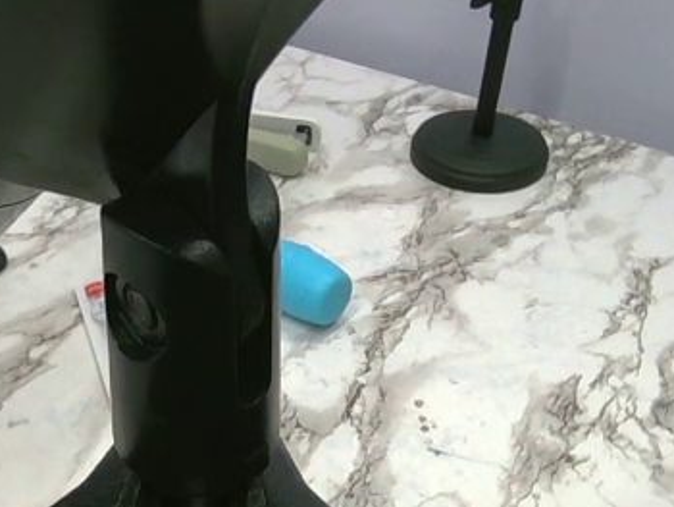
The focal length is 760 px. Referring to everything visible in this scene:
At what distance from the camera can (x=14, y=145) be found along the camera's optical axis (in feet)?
0.25

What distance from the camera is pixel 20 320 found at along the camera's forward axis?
48.7 cm

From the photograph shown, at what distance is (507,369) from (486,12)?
1.324 ft

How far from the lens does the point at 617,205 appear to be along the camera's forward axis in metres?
0.62

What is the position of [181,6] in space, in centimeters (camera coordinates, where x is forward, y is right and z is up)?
(6.5, -1.3, 2.1)

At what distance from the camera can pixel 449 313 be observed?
1.684ft

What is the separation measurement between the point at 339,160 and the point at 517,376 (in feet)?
0.88

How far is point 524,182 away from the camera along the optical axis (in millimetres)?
636

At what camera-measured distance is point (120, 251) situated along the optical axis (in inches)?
3.22

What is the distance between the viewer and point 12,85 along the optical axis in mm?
71

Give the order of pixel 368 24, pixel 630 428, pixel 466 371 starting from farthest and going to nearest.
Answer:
pixel 368 24
pixel 466 371
pixel 630 428

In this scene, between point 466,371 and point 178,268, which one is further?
point 466,371

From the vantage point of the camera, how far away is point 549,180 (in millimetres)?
647

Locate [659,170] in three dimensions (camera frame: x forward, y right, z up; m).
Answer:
(0.666, 0.261, 0.065)

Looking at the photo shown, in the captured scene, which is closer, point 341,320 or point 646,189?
point 341,320

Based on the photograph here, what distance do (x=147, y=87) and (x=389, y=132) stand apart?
64.2 centimetres

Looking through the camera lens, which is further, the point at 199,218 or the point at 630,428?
the point at 630,428

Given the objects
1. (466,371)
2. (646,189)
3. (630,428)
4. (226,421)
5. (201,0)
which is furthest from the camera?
(646,189)

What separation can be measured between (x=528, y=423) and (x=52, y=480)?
0.888 feet

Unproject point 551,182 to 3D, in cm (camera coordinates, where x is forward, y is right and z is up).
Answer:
(64.5, 17.1, 5.5)

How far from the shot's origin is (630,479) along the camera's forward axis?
412 millimetres

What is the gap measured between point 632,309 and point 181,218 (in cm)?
49.1

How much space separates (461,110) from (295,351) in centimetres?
32.0
